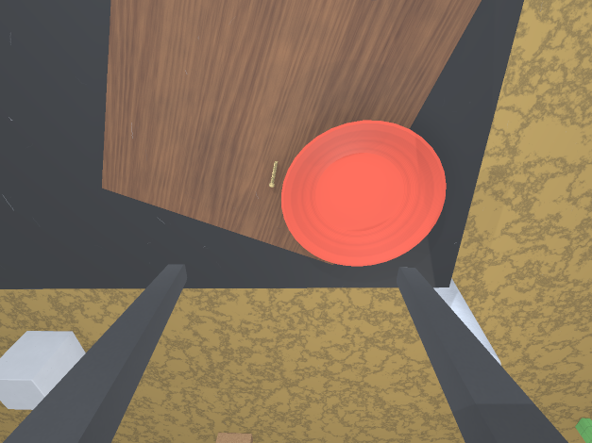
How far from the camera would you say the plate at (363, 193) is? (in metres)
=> approximately 0.359 metres
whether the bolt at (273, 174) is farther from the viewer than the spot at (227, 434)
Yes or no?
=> no
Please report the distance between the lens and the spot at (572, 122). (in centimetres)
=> approximately 111.1 centimetres
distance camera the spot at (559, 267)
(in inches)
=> approximately 56.4 inches
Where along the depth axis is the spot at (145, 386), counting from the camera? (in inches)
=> approximately 82.7 inches
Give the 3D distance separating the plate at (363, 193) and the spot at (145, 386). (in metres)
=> approximately 2.370 metres
